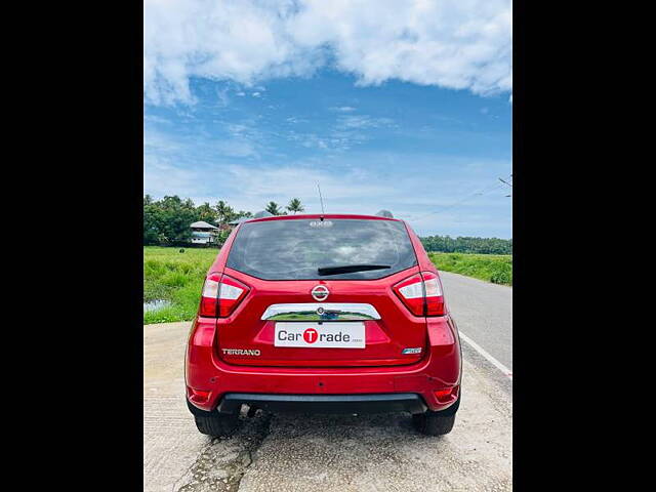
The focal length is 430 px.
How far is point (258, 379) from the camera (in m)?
2.756
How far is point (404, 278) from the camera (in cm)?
290.5
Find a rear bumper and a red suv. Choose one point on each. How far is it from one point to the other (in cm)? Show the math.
Rear bumper: at (323, 379), depth ≈ 273.3 cm
Red suv: at (324, 325), depth ≈ 279.1 cm
Offset across the image ≈ 33.3 cm
Depth offset = 279.1 - 273.3 = 5.8 cm
Straight-line distance = √(offset across the image² + depth offset²) = √(33.3² + 5.8²) = 33.8 cm
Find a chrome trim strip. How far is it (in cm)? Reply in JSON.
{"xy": [323, 312], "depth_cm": 279.1}
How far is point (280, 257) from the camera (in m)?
3.003
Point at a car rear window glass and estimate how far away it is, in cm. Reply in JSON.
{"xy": [321, 248], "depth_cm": 303.2}
